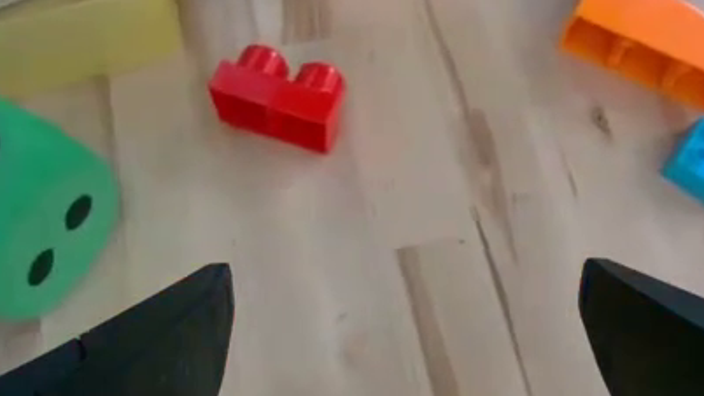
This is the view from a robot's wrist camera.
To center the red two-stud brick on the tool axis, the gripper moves 5.4cm to the left and 0.3cm up.
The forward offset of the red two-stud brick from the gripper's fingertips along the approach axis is 18.1cm.
